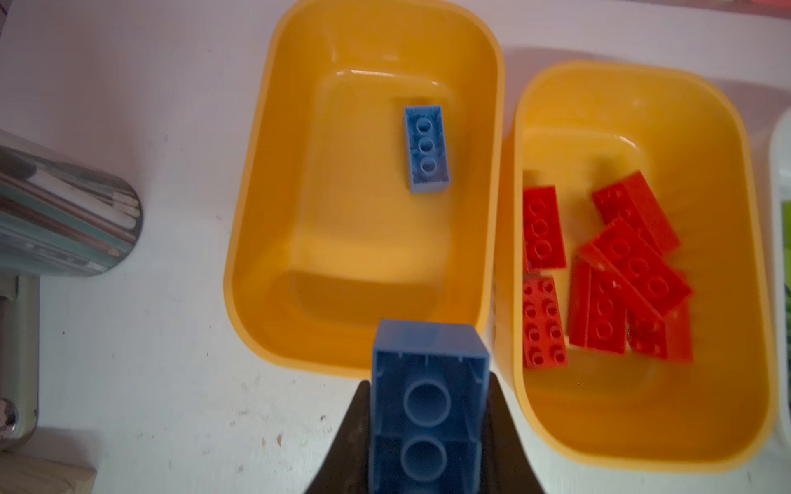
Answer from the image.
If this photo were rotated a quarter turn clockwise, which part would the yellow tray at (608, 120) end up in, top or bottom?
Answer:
bottom
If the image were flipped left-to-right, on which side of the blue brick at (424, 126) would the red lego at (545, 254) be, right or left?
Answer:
left
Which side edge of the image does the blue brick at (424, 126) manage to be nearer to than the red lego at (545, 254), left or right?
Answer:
left
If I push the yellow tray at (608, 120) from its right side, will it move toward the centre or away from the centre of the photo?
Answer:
toward the centre
